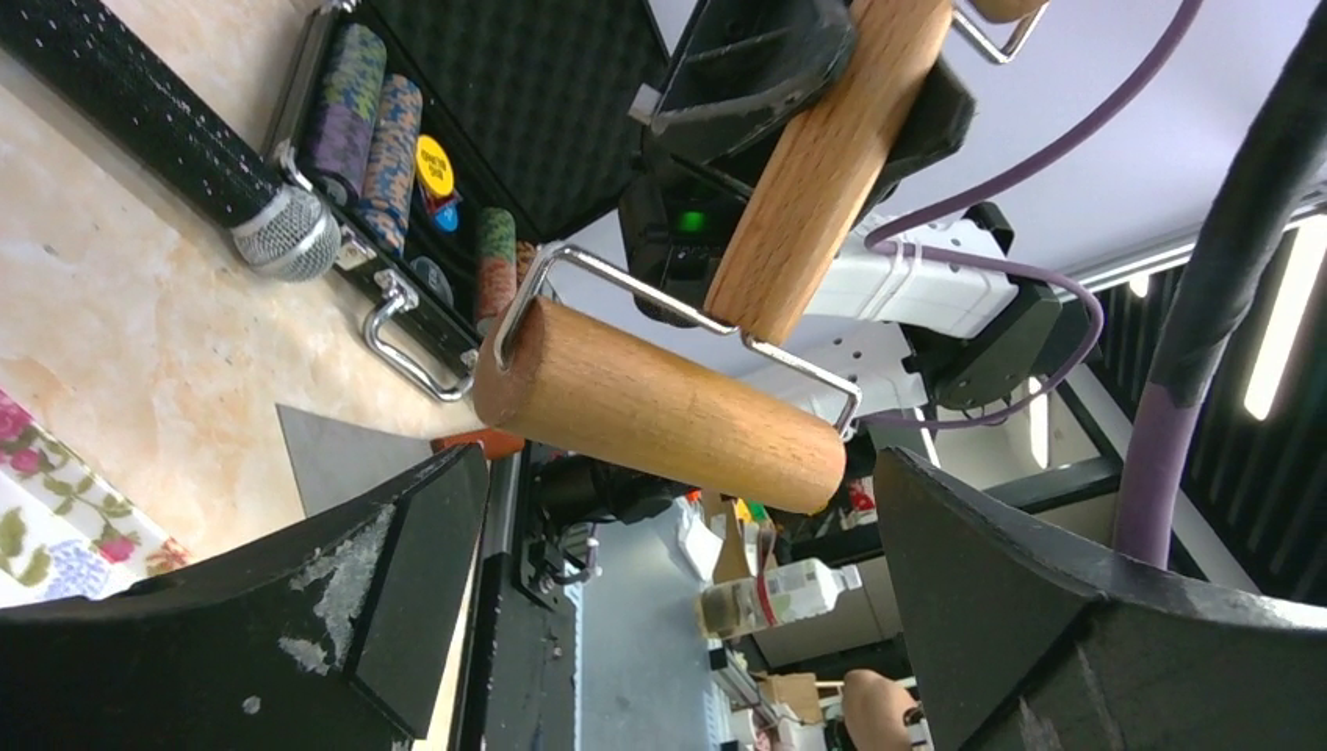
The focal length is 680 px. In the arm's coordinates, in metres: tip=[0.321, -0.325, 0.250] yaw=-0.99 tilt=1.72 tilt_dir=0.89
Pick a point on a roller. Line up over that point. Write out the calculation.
Roller: pixel (592, 391)
Going straight down, the gripper lands at: (675, 463)
Offset right in the image ≈ -0.026 m
Offset up in the image ≈ -0.003 m
Image right, in the arm's axes = (cos(yaw), sin(yaw)) = (cos(-0.99), sin(-0.99)) = (0.549, -0.836)
Image up, in the arm's axes = (-sin(yaw), cos(yaw)) = (0.836, 0.549)
Move = offset right * image right + offset up * image up = -0.026 * (0.549, -0.836) + (-0.003) * (0.836, 0.549) = (-0.017, 0.020) m
Goal = tip + move = (0.321, -0.325) + (-0.017, 0.020) = (0.304, -0.305) m
Distance to move = sqrt((-0.017)^2 + 0.020^2) = 0.026 m
Already lined up (within 0.02 m)? 0.026 >= 0.02, so no
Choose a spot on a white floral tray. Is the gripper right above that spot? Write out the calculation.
White floral tray: pixel (85, 543)
Going straight down, the gripper lands at: (675, 463)
Offset right in the image ≈ -0.016 m
Offset up in the image ≈ 0.061 m, after correcting for the viewing angle (in raw pixels, the point is below the landing spot)
Image right, in the arm's axes = (cos(yaw), sin(yaw)) = (cos(-0.99), sin(-0.99)) = (0.549, -0.836)
Image up, in the arm's axes = (-sin(yaw), cos(yaw)) = (0.836, 0.549)
Move = offset right * image right + offset up * image up = -0.016 * (0.549, -0.836) + 0.061 * (0.836, 0.549) = (0.042, 0.047) m
Goal = tip + move = (0.321, -0.325) + (0.042, 0.047) = (0.363, -0.278) m
Distance to move = sqrt(0.042^2 + 0.047^2) = 0.063 m
Lined up (within 0.02 m)? 0.063 >= 0.02, so no
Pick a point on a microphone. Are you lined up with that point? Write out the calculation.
Microphone: pixel (71, 39)
Going straight down, the gripper lands at: (675, 463)
Offset right in the image ≈ -0.171 m
Offset up in the image ≈ 0.189 m
Image right, in the arm's axes = (cos(yaw), sin(yaw)) = (cos(-0.99), sin(-0.99)) = (0.549, -0.836)
Image up, in the arm's axes = (-sin(yaw), cos(yaw)) = (0.836, 0.549)
Move = offset right * image right + offset up * image up = -0.171 * (0.549, -0.836) + 0.189 * (0.836, 0.549) = (0.064, 0.247) m
Goal = tip + move = (0.321, -0.325) + (0.064, 0.247) = (0.385, -0.078) m
Distance to move = sqrt(0.064^2 + 0.247^2) = 0.255 m
Lined up (within 0.02 m)? 0.255 >= 0.02, so no
